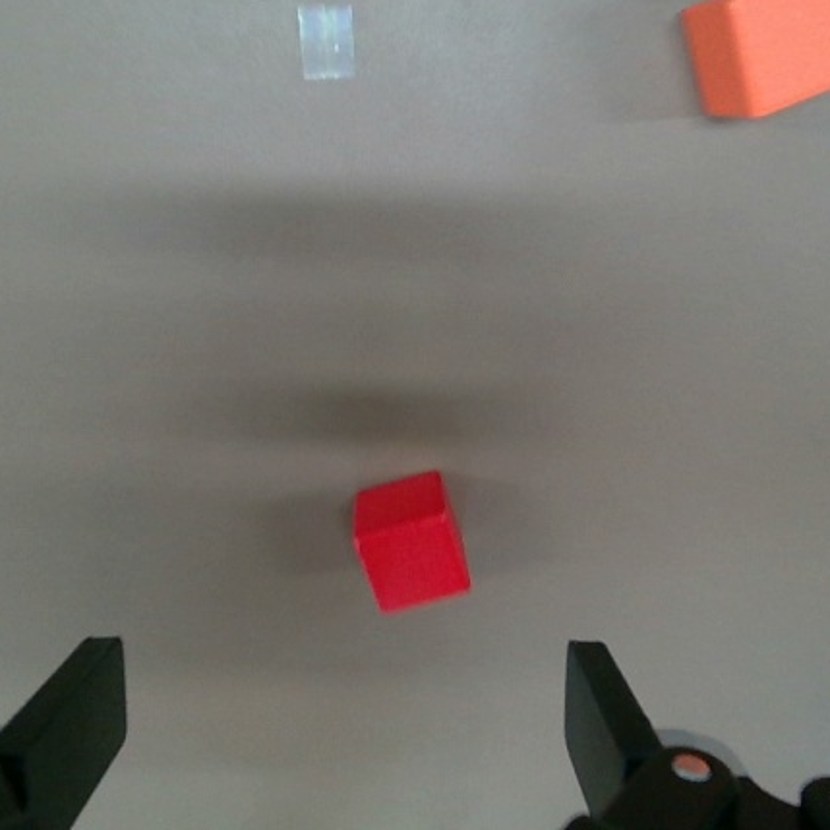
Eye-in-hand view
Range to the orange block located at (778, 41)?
29.8 cm or so.
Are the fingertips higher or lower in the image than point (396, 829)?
In the image, the fingertips appear higher than point (396, 829).
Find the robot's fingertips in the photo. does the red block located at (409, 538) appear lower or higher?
The red block located at (409, 538) is higher in the photo.
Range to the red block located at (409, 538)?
37.5 cm or so.
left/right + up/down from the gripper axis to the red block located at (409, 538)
It's 1.7 cm to the right and 3.8 cm down in the gripper's frame.
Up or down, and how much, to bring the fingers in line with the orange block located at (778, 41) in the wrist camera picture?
18.3 cm up.
